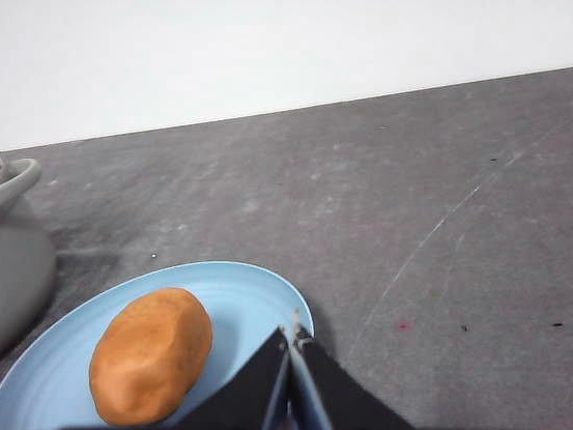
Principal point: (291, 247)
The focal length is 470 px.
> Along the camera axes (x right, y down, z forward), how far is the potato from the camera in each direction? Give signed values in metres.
(-0.073, 0.054, 0.248)
